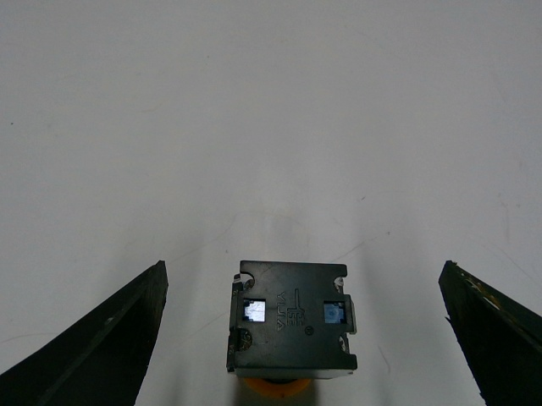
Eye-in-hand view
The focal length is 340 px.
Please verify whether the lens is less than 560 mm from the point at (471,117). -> yes
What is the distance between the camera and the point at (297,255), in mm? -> 184 mm
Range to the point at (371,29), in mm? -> 319 mm
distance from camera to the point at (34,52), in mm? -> 267 mm
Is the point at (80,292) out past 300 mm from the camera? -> no
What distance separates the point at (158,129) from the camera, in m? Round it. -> 0.23 m
